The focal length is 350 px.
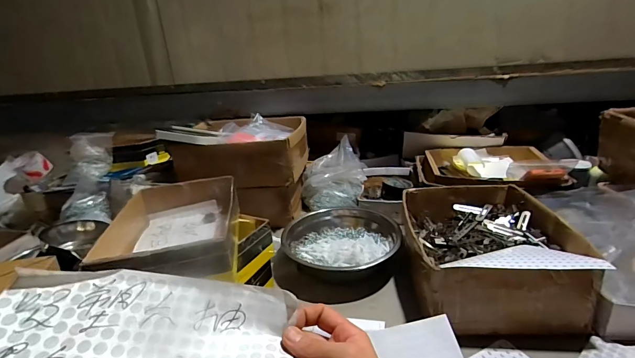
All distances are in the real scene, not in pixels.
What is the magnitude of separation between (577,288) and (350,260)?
0.35 m

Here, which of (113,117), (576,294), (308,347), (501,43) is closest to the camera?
(308,347)

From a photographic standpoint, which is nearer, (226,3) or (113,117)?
(226,3)

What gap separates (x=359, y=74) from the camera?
952 mm

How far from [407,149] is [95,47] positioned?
0.99 m

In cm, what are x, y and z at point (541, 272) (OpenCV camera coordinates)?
(31.8, 13.2, 49.2)

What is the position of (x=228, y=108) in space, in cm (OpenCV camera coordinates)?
(-27.0, -21.3, 105.5)

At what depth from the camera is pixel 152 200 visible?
63.3cm

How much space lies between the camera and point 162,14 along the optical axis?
37.96 inches

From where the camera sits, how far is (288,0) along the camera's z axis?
0.90m

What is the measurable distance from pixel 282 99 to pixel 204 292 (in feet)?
2.55

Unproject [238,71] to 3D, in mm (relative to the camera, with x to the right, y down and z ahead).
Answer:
(-227, -308, 993)

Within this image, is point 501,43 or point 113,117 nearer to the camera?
point 501,43

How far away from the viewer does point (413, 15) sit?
883 millimetres

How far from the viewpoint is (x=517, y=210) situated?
689 mm

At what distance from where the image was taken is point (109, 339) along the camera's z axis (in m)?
0.28

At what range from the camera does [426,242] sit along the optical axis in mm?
728

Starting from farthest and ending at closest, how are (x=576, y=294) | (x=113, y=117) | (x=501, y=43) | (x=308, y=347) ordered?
1. (x=113, y=117)
2. (x=501, y=43)
3. (x=576, y=294)
4. (x=308, y=347)

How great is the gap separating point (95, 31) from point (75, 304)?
3.348 feet

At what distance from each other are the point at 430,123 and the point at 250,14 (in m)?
0.58

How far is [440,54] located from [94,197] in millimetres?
948

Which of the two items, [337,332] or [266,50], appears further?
[266,50]

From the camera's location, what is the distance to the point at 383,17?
2.935 ft
